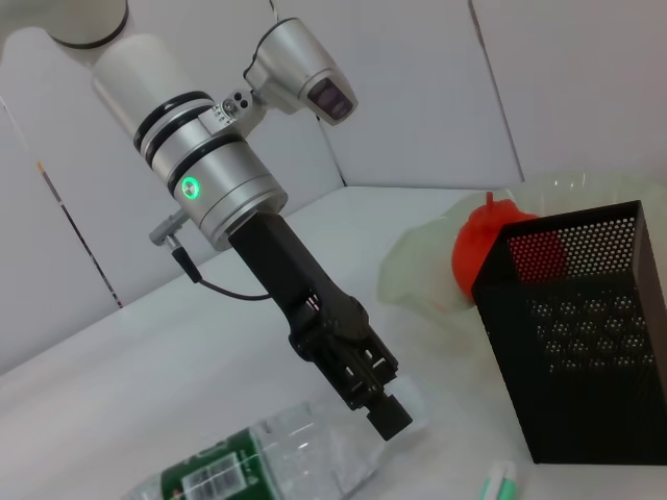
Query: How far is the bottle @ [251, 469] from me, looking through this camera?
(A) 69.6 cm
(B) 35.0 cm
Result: (B)
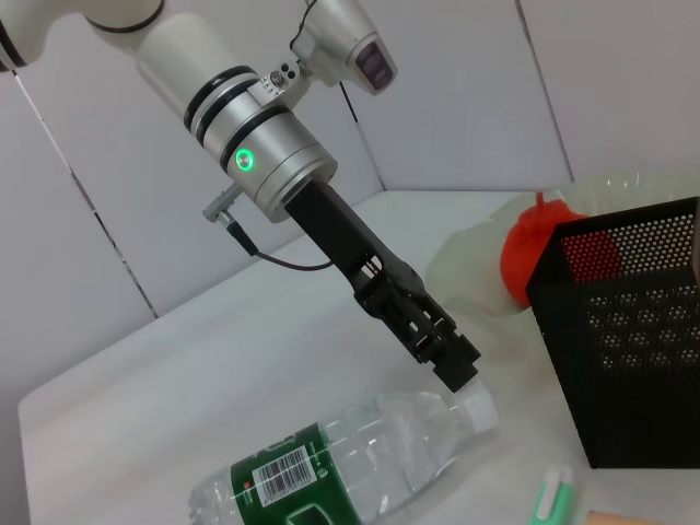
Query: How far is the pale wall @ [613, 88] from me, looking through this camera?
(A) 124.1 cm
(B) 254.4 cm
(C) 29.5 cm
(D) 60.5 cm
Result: (D)
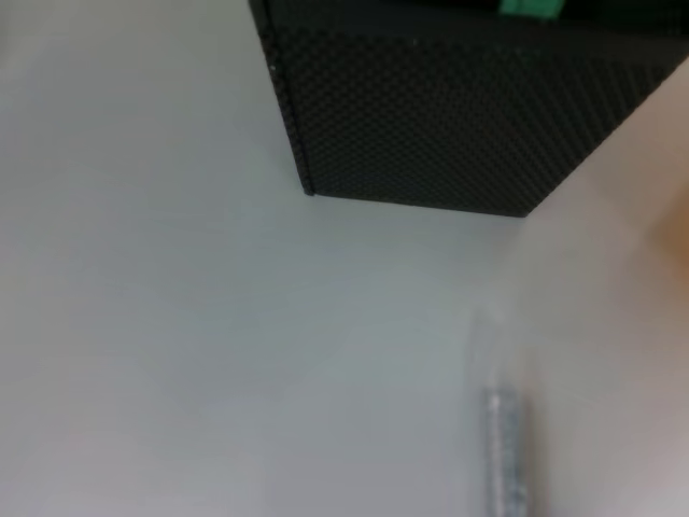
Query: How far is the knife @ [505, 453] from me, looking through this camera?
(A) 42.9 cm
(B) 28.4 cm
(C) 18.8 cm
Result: (C)
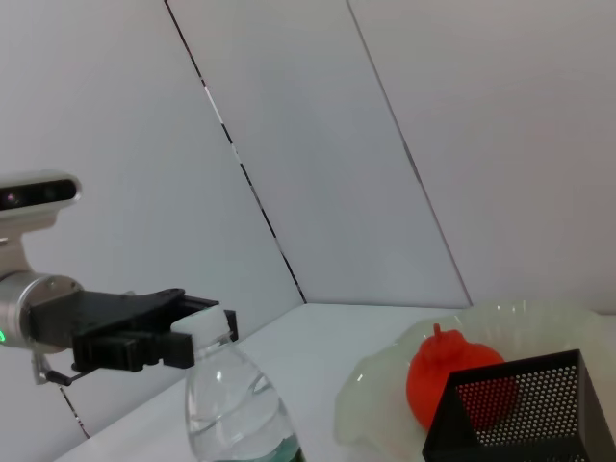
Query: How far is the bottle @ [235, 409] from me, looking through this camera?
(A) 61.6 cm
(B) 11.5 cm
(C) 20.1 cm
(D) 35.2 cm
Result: (D)
